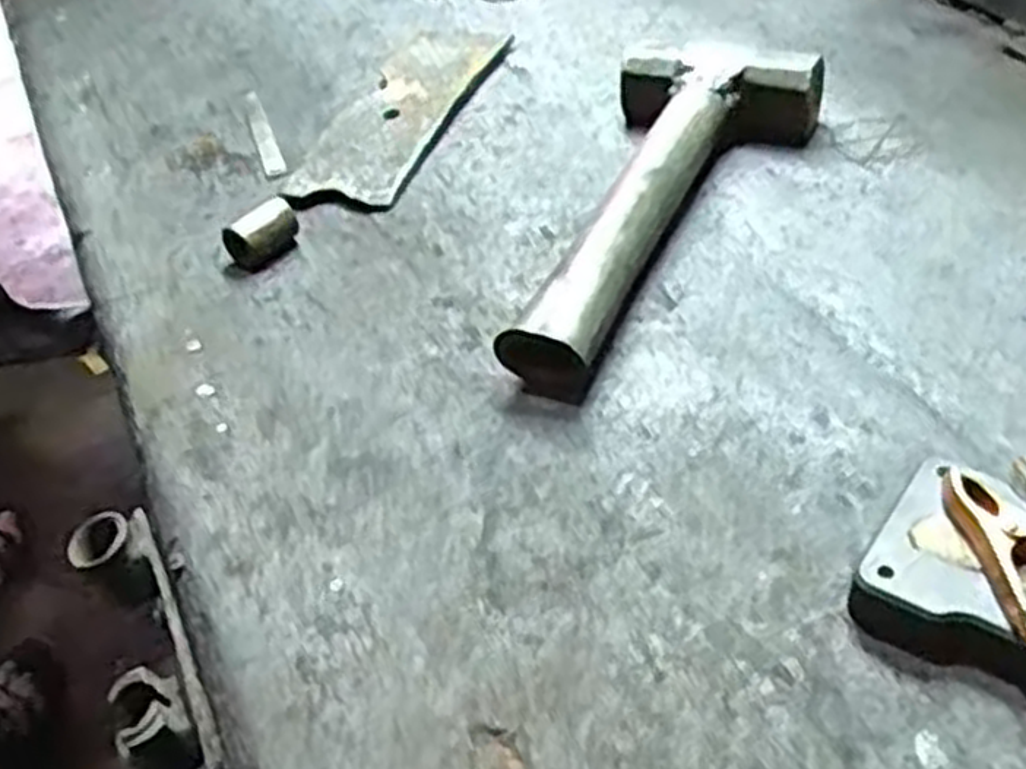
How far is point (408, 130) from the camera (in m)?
0.640
